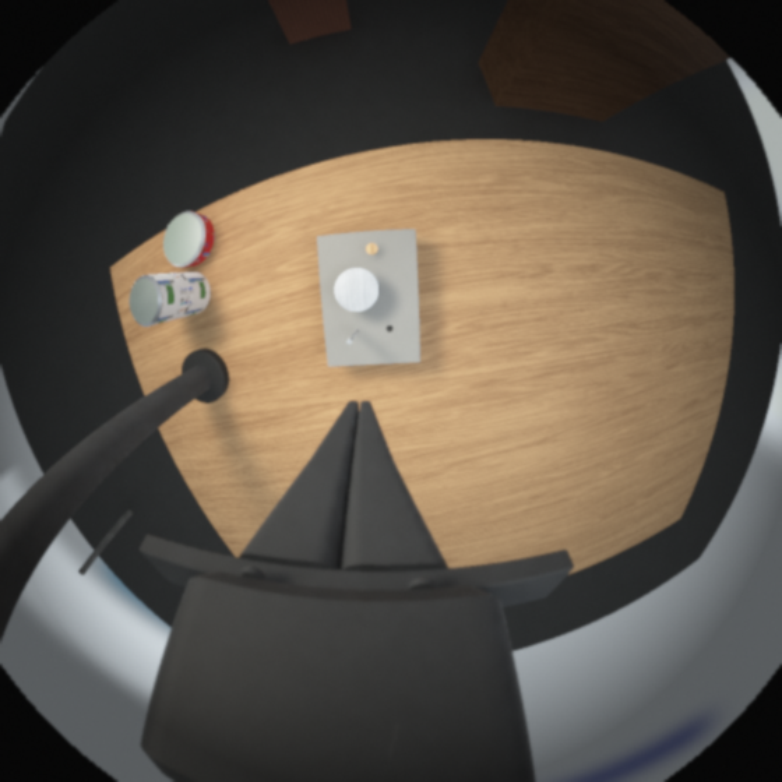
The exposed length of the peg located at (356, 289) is 1 inch.
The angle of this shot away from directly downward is 21 deg.
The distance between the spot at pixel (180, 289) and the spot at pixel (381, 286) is 10 inches.
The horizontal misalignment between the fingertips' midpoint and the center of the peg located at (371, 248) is 4 inches.
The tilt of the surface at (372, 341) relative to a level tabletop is 0 deg.
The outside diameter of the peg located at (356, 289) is 2 inches.
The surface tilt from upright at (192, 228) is 89 deg.
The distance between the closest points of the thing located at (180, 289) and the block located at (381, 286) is 7 inches.
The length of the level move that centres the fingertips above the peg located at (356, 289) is 2 inches.
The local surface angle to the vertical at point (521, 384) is 90 deg.
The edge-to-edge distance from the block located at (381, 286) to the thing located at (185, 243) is 7 inches.
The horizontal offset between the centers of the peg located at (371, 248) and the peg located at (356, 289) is 2 inches.
